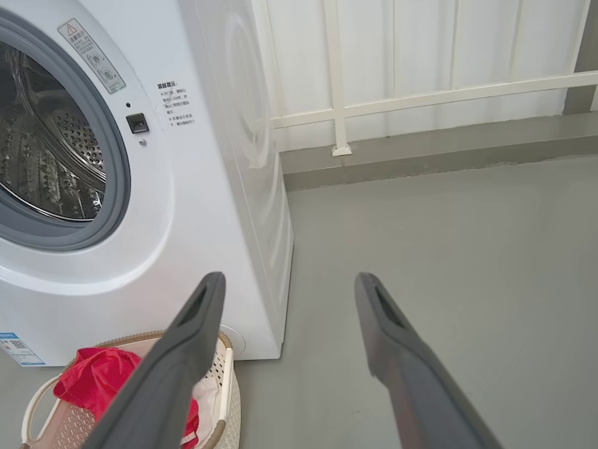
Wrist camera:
I want the one farther from the camera, the white railing located at column 453, row 89 or point column 9, row 131. Reply in plain English.

The more distant is the white railing located at column 453, row 89.

How far off is point column 526, row 95 from whoever took this picture? Reply in plain English.

Its depth is about 144.8 centimeters.

Could you figure out which of point column 380, row 240 and point column 191, row 159 is farther away? Reply in plain English.

That would be point column 380, row 240.

Depth of point column 59, row 327 from the viewer? Reply in plain English.

That's 61.3 centimeters.

Tell me the distance from the camera to point column 416, row 212. Reply in plain English.

110.4 centimeters, roughly.

Need depth of point column 530, row 372 from the camera. Reply in plain English.

Maybe 57.2 centimeters.

distance the white railing located at column 453, row 89 and point column 416, row 212
Reply in plain English.

My estimate is 60.1 centimeters.

